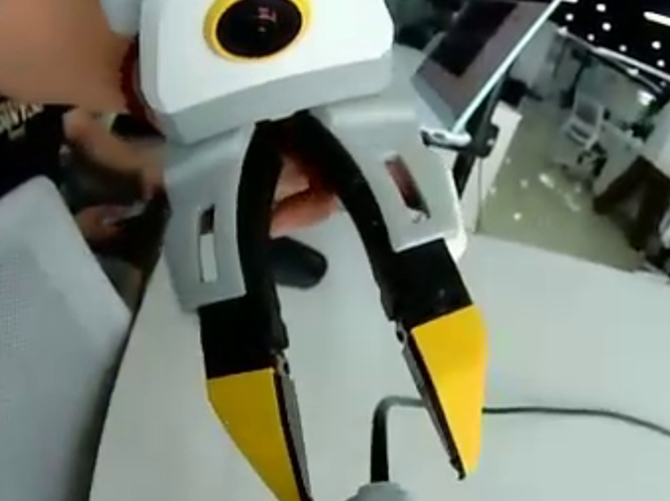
(1) Give the range difference of pixel [607, 260] relative to pixel [171, 480]. (in inches)
Solution: 91.2 in
(2) Compute the norm of the vector from pixel [661, 159] to pixel [171, 480]. (in inches)
Solution: 138.6 in
(3) Using depth, how far is pixel [536, 111] from pixel [129, 420] (inches)?
Solution: 218.8 in
(4) Tell me whether pixel [433, 68] is closer to the camera than pixel [536, 111].
Solution: Yes
(5) distance camera pixel [129, 420]
(in inches)
Solution: 11.1 in
(6) I'd like the distance from the camera to pixel [579, 494]. (in inches)
Solution: 11.2 in
